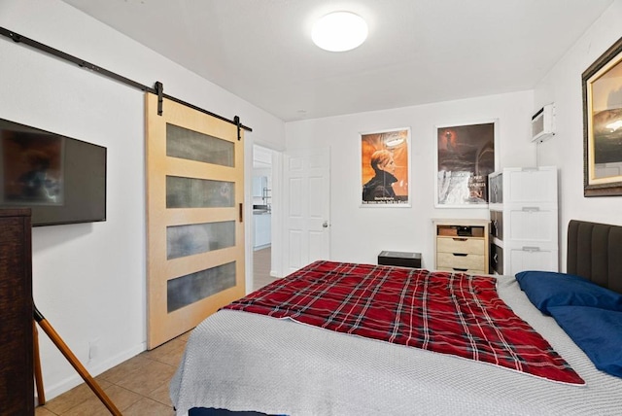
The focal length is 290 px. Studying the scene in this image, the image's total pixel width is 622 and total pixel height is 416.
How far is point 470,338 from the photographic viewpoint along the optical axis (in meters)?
1.26

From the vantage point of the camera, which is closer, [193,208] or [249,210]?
[193,208]

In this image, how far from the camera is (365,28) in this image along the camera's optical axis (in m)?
2.09

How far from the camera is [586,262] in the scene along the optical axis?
2018mm

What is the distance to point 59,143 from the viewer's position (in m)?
1.67

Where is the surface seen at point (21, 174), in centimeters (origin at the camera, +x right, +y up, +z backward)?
(-148, 17, -146)

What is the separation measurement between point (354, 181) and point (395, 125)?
974 mm

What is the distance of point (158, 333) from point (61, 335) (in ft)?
2.48

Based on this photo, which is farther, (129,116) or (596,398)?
(129,116)

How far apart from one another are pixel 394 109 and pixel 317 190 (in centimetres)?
165

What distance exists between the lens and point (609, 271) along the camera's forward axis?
1.75 meters

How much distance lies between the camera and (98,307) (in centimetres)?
212

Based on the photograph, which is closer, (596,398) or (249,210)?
(596,398)

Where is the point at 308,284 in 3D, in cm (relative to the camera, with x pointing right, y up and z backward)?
(-2, -56, -211)

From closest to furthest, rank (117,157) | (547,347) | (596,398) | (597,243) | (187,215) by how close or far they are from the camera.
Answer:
(596,398) < (547,347) < (597,243) < (117,157) < (187,215)

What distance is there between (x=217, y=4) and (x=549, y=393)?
8.58 ft

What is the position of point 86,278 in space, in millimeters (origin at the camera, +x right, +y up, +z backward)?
(-1603, -502, -2035)

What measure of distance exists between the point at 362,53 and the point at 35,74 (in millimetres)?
2376

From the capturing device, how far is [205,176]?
305cm

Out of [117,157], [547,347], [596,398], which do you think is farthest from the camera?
[117,157]

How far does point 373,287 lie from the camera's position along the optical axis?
6.71ft

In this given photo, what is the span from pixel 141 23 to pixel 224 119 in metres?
1.29

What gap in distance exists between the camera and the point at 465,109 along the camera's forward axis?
3705 millimetres
